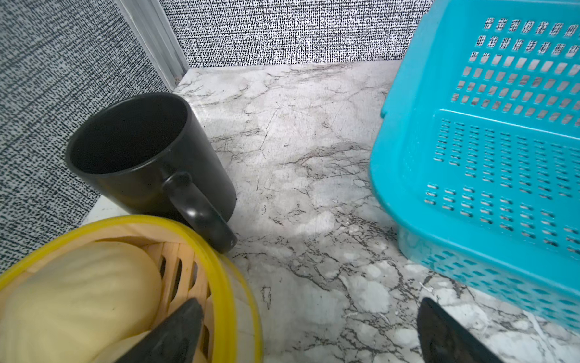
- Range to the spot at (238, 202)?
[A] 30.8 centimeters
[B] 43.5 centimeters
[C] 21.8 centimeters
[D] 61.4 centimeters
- [C] 21.8 centimeters
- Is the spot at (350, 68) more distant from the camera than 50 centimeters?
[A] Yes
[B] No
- [B] No
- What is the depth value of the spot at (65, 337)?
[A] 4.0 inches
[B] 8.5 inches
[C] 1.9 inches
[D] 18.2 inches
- [A] 4.0 inches
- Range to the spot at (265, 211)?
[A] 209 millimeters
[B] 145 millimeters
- [A] 209 millimeters
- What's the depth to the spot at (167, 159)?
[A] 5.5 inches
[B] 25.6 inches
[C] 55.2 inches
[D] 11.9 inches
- [A] 5.5 inches
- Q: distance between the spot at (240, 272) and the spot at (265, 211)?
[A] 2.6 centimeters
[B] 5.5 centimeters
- [B] 5.5 centimeters
